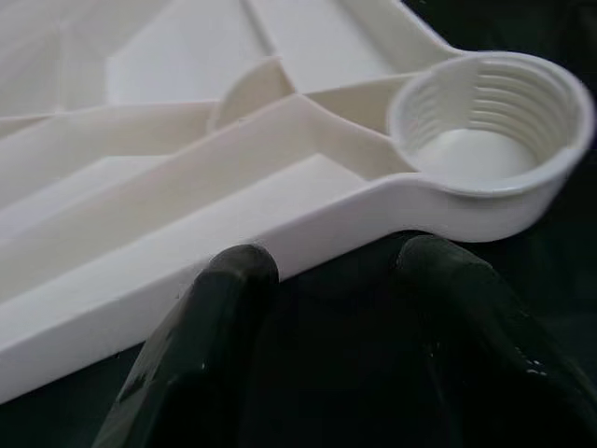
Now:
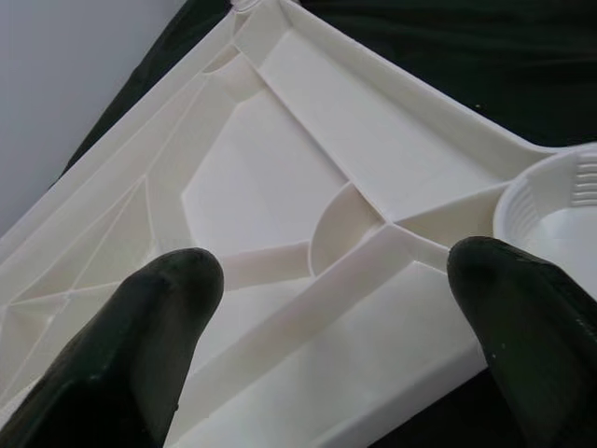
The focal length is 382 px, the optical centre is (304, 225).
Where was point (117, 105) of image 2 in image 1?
out of view
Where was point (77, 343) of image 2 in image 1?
on the gripper
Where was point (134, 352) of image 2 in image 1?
on the gripper
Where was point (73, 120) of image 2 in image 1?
out of view
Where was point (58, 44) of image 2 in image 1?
out of view
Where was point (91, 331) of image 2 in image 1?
on the gripper
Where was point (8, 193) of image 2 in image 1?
out of view
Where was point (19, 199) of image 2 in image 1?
out of view
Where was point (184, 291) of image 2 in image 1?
on the gripper
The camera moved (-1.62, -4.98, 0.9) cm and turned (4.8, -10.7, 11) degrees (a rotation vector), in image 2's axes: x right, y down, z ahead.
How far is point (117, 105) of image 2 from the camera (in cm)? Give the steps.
In image 1: out of view, so can't triangulate
Depth by eye ≈ 47.3 cm
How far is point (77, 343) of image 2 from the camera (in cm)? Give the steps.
In image 1: it moves with the camera, so can't triangulate
Depth by eye ≈ 6.1 cm
